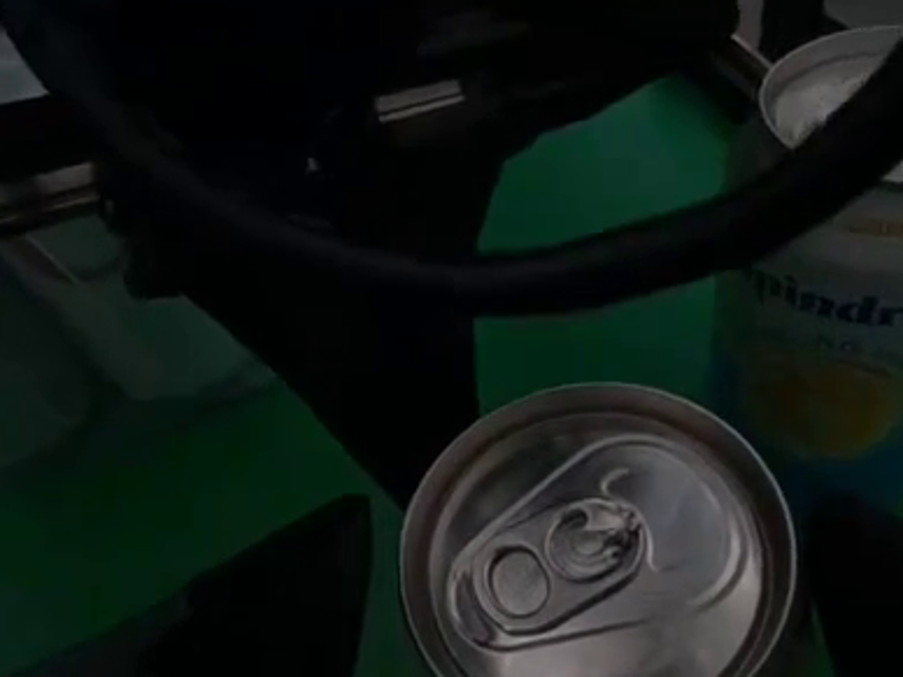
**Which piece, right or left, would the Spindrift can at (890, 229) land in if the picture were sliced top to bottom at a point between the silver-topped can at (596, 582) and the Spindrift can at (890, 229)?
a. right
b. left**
a

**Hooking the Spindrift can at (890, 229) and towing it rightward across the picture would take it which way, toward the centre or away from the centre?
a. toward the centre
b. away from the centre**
b

